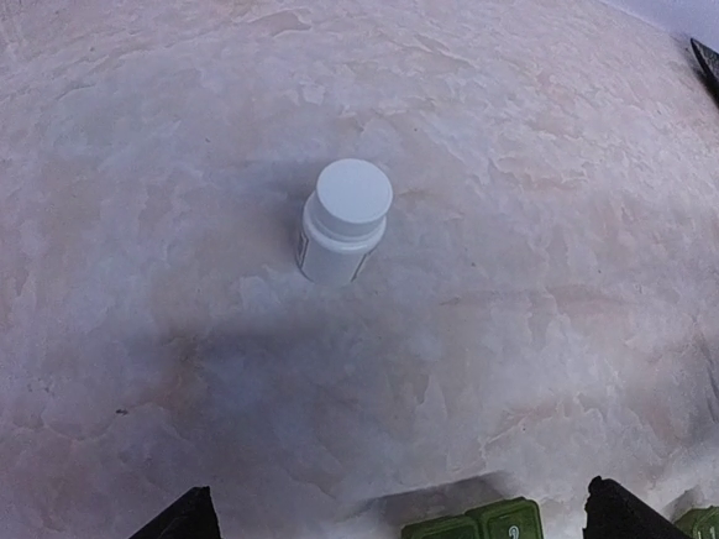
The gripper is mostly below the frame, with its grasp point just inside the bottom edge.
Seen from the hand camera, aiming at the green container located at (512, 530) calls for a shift down.
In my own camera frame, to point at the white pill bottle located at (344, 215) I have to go up.
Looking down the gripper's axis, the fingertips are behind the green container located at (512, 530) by 0.038 m.
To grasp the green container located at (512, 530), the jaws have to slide right.
